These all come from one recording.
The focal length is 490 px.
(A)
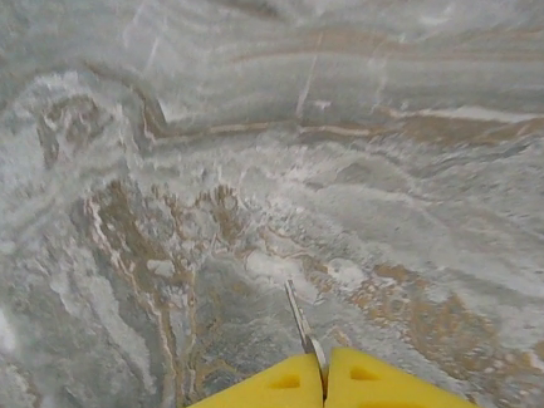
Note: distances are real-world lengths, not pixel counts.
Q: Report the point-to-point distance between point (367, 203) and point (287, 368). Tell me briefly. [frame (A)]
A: 146 mm
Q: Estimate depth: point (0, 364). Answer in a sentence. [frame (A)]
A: The depth is 265 mm.
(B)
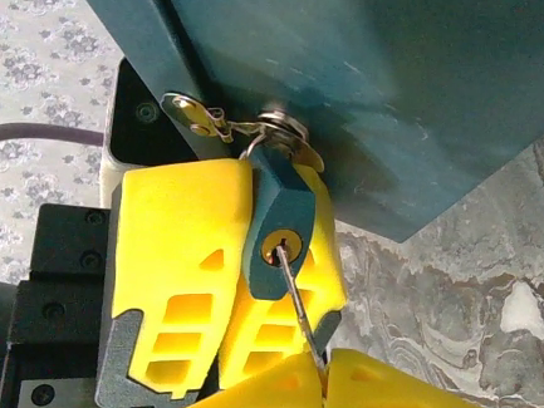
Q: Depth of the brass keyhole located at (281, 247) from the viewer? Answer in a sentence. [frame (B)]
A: That's 96 mm.
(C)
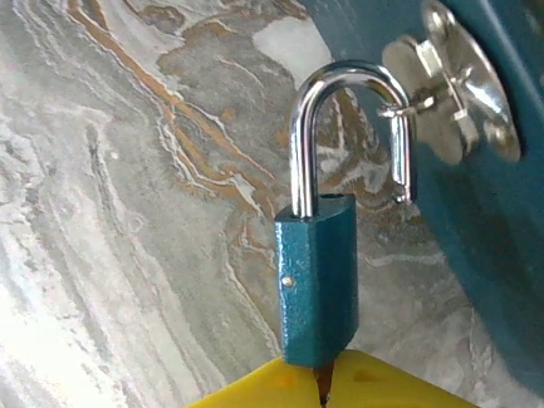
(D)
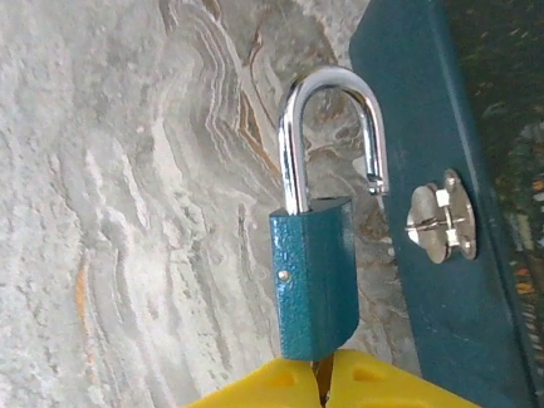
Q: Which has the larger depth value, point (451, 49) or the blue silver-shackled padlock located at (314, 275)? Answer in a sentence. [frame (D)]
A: The more distant is point (451, 49).
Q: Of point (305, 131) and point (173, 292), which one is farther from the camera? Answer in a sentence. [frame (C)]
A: It's point (173, 292).
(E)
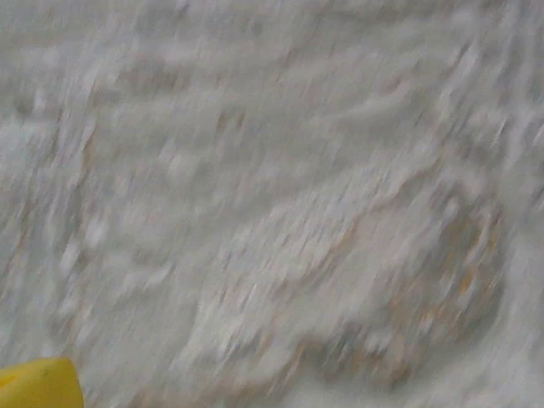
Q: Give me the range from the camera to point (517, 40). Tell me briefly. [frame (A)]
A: 222 mm.
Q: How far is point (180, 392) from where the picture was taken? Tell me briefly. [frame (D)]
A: Somewhere near 165 mm.
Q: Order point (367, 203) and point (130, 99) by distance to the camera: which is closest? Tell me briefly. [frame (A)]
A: Closer: point (367, 203)
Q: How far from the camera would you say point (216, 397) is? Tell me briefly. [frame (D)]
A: Somewhere near 76 mm.
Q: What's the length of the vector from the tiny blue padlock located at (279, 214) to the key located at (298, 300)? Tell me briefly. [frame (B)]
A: ~18 mm
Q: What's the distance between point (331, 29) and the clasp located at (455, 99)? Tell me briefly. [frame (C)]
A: Just about 51 mm.
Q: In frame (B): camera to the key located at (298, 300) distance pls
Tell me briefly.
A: Looks like 97 mm.
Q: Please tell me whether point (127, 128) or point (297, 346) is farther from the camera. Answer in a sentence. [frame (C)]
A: I'd go with point (127, 128).
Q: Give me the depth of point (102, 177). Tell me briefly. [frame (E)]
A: Somewhere near 256 mm.
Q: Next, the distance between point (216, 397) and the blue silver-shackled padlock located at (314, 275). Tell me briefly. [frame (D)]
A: Roughly 24 mm in a straight line.
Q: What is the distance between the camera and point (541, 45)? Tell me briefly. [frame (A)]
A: Somewhere near 217 mm.
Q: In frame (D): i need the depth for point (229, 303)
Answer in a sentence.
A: I'd estimate 171 mm.
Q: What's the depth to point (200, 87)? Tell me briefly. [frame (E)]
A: Depth: 267 mm.
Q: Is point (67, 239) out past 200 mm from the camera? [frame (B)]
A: no
